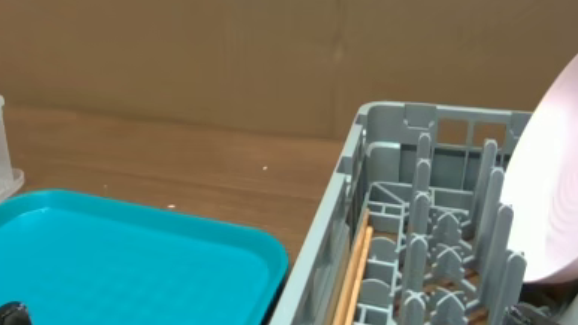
- How far from the camera would you say the spot at (226,222) is? Tell me briefly.
- Depth: 0.433 m.
- Length of the straight line joining the spot at (268,303) and the spot at (148,81)? Answer in a sentence.
- The distance is about 0.450 m.
- From where this photo was taken, how far away is the spot at (401,122)? Tell me briefly.
- 0.472 m.
- The spot at (148,81) — depth? Tell me briefly.
- Depth: 0.694 m.
- For this image, determine the depth of the spot at (268,303). Tell me briefly.
- About 0.350 m from the camera.
- Which is farther out, the spot at (266,137) or the spot at (333,276)? Answer in a sentence.
- It's the spot at (266,137).
- Checking: how far is the spot at (575,8) from my camera right now? Tell me briefly.
- Somewhere near 0.503 m.
